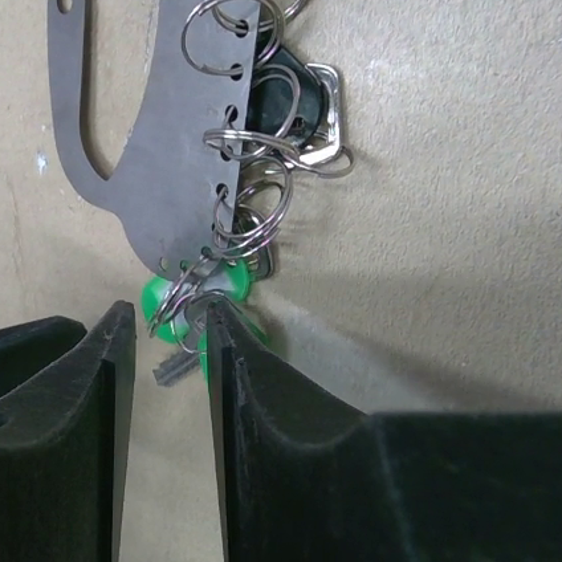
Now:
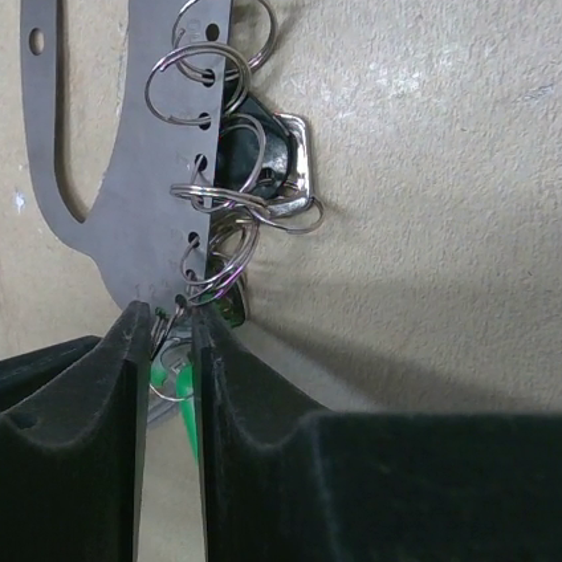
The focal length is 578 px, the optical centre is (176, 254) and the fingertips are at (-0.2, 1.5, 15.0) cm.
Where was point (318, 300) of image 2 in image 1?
[344, 249]
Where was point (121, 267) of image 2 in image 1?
[145, 222]
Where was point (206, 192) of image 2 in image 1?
[239, 136]
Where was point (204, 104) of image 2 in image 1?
[237, 54]
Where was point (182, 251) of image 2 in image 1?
[209, 203]
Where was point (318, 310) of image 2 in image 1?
[345, 259]
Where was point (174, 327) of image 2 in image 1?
[199, 281]
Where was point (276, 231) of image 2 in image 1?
[307, 176]
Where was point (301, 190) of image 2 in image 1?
[331, 139]
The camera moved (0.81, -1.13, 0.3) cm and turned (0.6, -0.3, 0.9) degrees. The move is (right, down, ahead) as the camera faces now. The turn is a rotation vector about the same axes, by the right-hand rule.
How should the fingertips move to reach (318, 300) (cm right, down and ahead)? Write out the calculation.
Same point in image 1: (344, 249)
Lens distortion: small
Without the rotation = (344, 249) rotated by (-0.6, 0.3, -0.9) degrees = (347, 252)
Disparity in y = 252 - 300 = -48 px
Pixels from centre = 252 - 254 = -2 px
Depth = (focal length · move down - pixels from centre · move ahead) / disparity = (578 · (-1.13) - (-2) · 0.3) / (-48) = (-653.14 - (-0.6)) / (-48) = -652.54 / (-48) = 13.6 cm
Right of the camera = (x - centre x) · depth / focal length = (318 - 176) · 13.6 / 578 = 3.3 cm
Down from the camera = (y - centre y) · depth / focal length = (300 - 254) · 13.6 / 578 = 1.1 cm
From the fingertips = (right, down, depth) - fingertips = (3.3, 1.1, 13.6) - (-0.2, 1.5, 15.0) = (3.5, -0.4, -1.4) cm
Would closing now pinch that exact spot? maybe
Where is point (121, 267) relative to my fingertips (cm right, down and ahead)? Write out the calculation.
Same point in image 1: (145, 222)
Lens distortion: small
Without the rotation = (145, 222) rotated by (-0.6, 0.3, -0.9) degrees = (148, 229)
Disparity in y = 229 - 267 = -38 px
Pixels from centre = 229 - 254 = -25 px
Depth = (focal length · move down - pixels from centre · move ahead) / disparity = (578 · (-1.13) - (-25) · 0.3) / (-38) = (-653.14 - (-7.5)) / (-38) = -645.64 / (-38) = 17.0 cm
Right of the camera = (x - centre x) · depth / focal length = (121 - 176) · 17.0 / 578 = -1.6 cm
Down from the camera = (y - centre y) · depth / focal length = (267 - 254) · 17.0 / 578 = 0.4 cm
From the fingertips = (right, down, depth) - fingertips = (-1.6, 0.4, 17.0) - (-0.2, 1.5, 15.0) = (-1.4, -1.1, 2.0) cm
Would closing now pinch that exact spot? no
